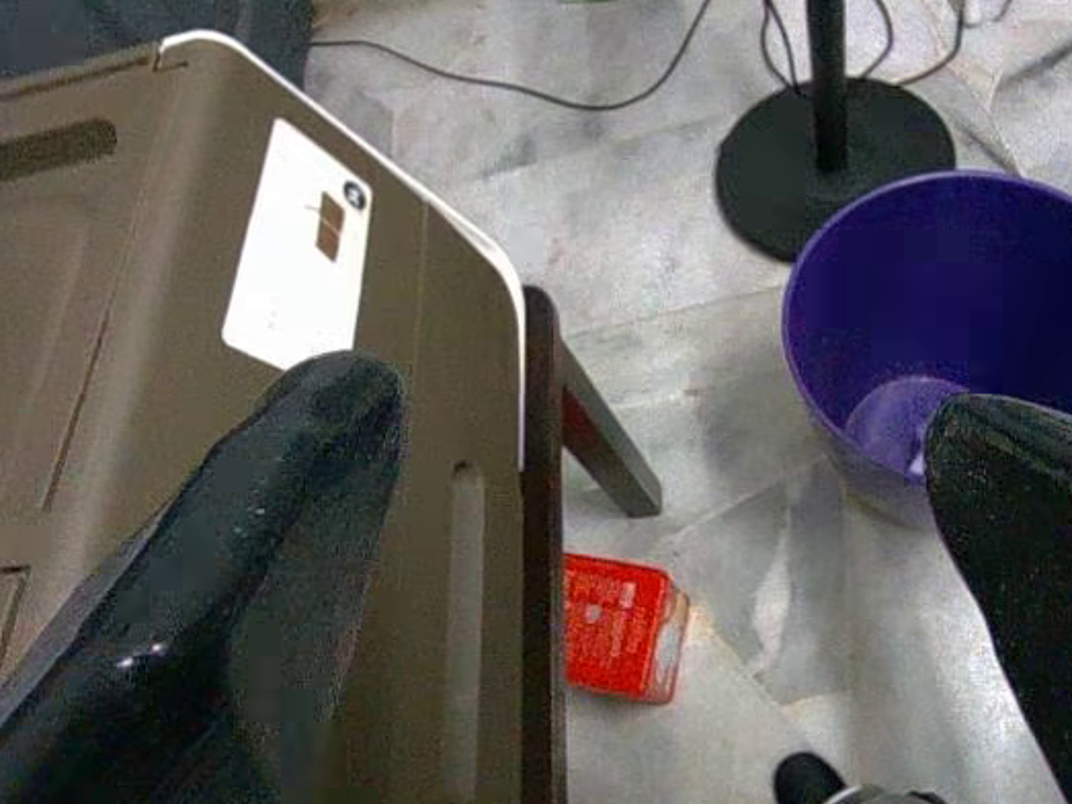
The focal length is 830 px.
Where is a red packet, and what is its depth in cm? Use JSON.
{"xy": [620, 626], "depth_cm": 74.8}
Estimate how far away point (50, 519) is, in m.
0.223
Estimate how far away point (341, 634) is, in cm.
8.5
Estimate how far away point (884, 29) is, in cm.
109.5
